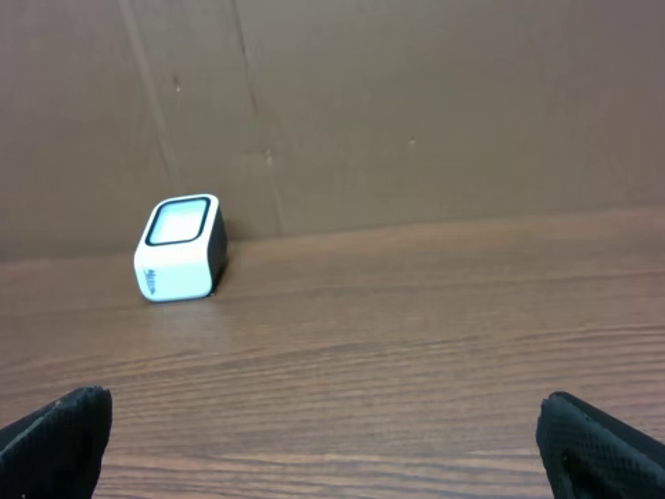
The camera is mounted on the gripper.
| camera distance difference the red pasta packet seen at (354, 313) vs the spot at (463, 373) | Red pasta packet not visible |
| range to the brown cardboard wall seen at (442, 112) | 55.7 cm |
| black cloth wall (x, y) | Not in the image |
